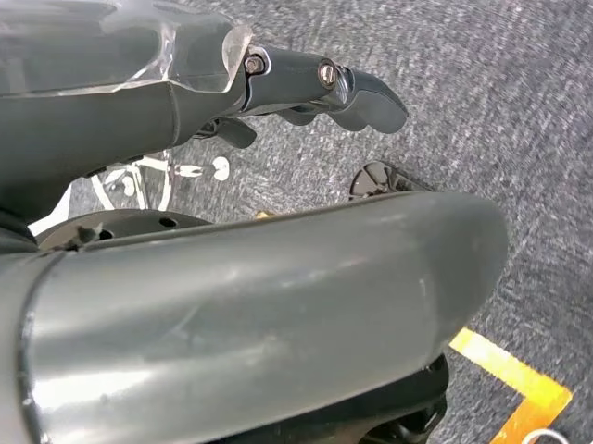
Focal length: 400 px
> So how far away from us is the surface at <411, 43> in this picture (cm)? No need to be exact. Spell it out.
fifty-five centimetres
> Check whether the surface at <512, 117> lies at a greater depth than the surface at <454, 353>.
nope
> Give the depth of the surface at <566, 372> relative to the camera. Measure in cm. No need to be exact. Spell it out.
fifty-two centimetres
> I need to know if the surface at <541, 397> is closer than 100 centimetres to the camera.
yep
> So is the surface at <558, 278> further from the camera than 87 centimetres, would you say?
nope
> Guess how far the surface at <590, 361> is from the lens. Measure in cm. No need to be exact. Spell it out.
fifty centimetres
